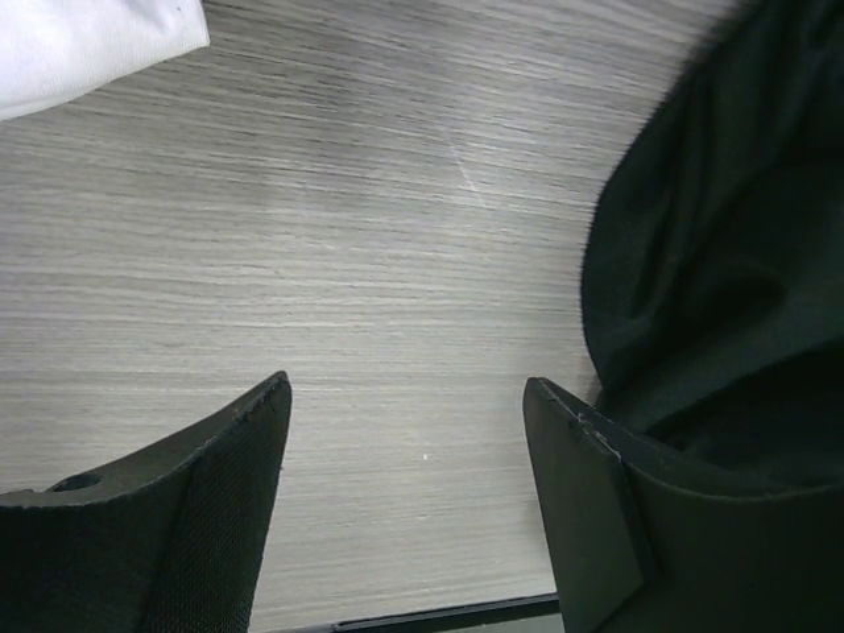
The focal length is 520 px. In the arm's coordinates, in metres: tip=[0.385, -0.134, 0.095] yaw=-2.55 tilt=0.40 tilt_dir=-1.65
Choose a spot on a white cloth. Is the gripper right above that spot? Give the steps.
White cloth: at (62, 46)
Going straight down, the gripper lands at: (365, 264)
Gap right in the image: about -0.070 m
Gap up in the image: about 0.086 m
Image right, in the arm's axes = (cos(yaw), sin(yaw)) = (cos(-2.55), sin(-2.55)) = (-0.830, -0.558)
Image up, in the arm's axes = (-sin(yaw), cos(yaw)) = (0.558, -0.830)
Move = gap right * image right + gap up * image up = -0.070 * (-0.830, -0.558) + 0.086 * (0.558, -0.830) = (0.106, -0.032) m
Target = tip + move = (0.385, -0.134) + (0.106, -0.032) = (0.491, -0.166) m
Distance to move = sqrt(0.106^2 + (-0.032)^2) = 0.111 m
Lined up (within 0.02 m)? 0.111 >= 0.02, so no
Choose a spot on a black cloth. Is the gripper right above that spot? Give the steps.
Black cloth: at (714, 286)
Going straight down, the gripper lands at: (365, 264)
Gap right in the image: about 0.144 m
Gap up in the image: about -0.010 m
Image right, in the arm's axes = (cos(yaw), sin(yaw)) = (cos(-2.55), sin(-2.55)) = (-0.830, -0.558)
Image up, in the arm's axes = (-sin(yaw), cos(yaw)) = (0.558, -0.830)
Move = gap right * image right + gap up * image up = 0.144 * (-0.830, -0.558) + (-0.010) * (0.558, -0.830) = (-0.125, -0.072) m
Target = tip + move = (0.385, -0.134) + (-0.125, -0.072) = (0.260, -0.206) m
Distance to move = sqrt((-0.125)^2 + (-0.072)^2) = 0.144 m
Lined up (within 0.02 m)? 0.144 >= 0.02, so no
